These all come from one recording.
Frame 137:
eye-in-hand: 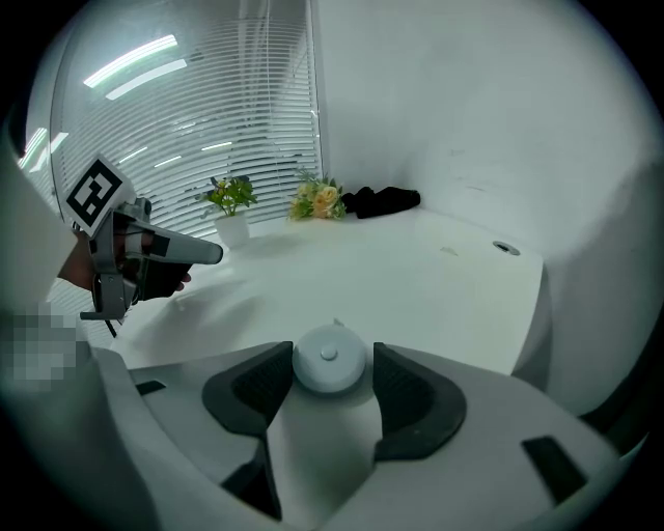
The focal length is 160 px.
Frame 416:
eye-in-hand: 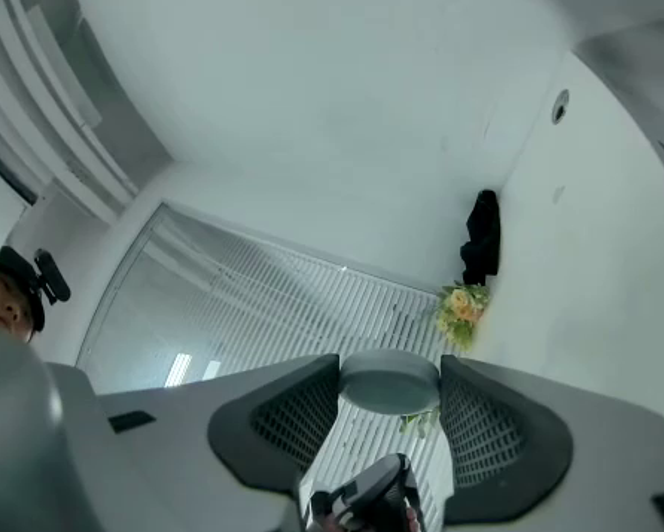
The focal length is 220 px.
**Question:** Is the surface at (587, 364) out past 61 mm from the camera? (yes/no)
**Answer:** Yes

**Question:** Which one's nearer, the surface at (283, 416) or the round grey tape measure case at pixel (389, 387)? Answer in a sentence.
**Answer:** The surface at (283, 416) is nearer.

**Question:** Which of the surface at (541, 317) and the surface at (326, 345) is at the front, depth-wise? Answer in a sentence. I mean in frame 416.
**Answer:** The surface at (541, 317) is closest.

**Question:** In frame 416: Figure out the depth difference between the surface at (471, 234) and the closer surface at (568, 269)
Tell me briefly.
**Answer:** Estimated 435 mm.

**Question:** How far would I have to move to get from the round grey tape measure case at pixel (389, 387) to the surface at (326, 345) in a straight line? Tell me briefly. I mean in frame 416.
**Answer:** Somewhere around 633 mm.

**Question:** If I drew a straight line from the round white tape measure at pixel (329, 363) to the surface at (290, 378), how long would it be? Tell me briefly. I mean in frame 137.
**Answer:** 29 mm

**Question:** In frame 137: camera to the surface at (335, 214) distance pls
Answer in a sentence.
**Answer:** It's 402 mm away.

